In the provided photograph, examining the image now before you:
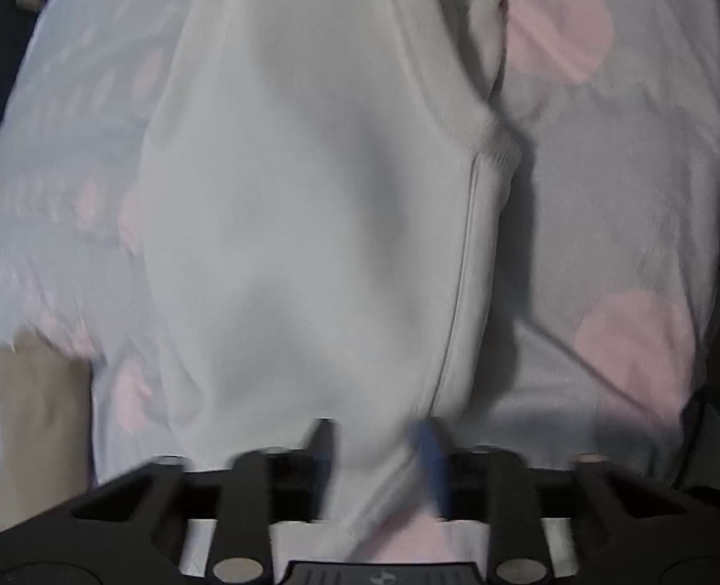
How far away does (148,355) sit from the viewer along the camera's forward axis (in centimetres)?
38.7

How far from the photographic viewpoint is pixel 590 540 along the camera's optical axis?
0.069 metres

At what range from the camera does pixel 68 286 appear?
1.803 feet

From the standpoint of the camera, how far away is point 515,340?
0.697ft

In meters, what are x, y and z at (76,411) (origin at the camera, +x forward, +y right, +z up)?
(0.428, -0.296, -0.120)

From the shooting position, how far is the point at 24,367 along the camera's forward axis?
0.491 meters

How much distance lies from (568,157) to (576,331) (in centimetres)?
8.2

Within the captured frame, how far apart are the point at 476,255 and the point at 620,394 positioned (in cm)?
9.0

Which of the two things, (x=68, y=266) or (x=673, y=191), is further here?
(x=68, y=266)

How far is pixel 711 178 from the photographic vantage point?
174 mm

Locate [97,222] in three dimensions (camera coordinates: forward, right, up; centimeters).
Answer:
(50.8, -31.2, 8.5)

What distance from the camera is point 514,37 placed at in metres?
0.223

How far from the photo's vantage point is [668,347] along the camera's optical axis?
0.179 meters

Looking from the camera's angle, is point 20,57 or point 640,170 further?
point 20,57

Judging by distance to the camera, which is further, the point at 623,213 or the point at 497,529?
the point at 623,213

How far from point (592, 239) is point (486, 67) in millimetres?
106

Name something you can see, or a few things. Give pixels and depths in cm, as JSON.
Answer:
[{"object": "beige garment", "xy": [36, 401], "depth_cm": 44.5}]

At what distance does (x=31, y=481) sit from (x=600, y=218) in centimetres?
59.8
